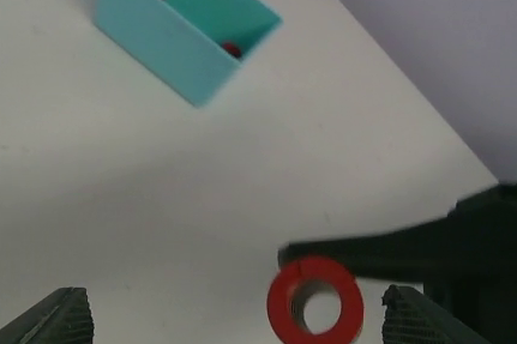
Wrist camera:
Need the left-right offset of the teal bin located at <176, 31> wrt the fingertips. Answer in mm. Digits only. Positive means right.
-45
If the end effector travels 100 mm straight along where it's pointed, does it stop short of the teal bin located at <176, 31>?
yep
